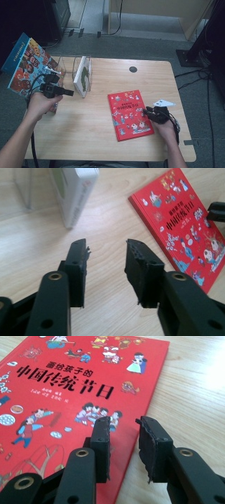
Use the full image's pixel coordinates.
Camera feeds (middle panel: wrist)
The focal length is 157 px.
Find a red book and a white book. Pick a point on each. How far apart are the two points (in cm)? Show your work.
Red book: pixel (182, 220), depth ≈ 32.1 cm
White book: pixel (77, 188), depth ≈ 11.8 cm
Gap in the image plane ≈ 20.0 cm
Depth gap = 32.1 - 11.8 = 20.3 cm
Straight-line distance = sqrt(gap in the image plane^2 + depth gap^2) = sqrt(20.0^2 + 20.3^2) = 28.5 cm
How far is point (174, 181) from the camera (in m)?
0.34
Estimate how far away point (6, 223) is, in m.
0.20
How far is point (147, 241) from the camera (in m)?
0.29
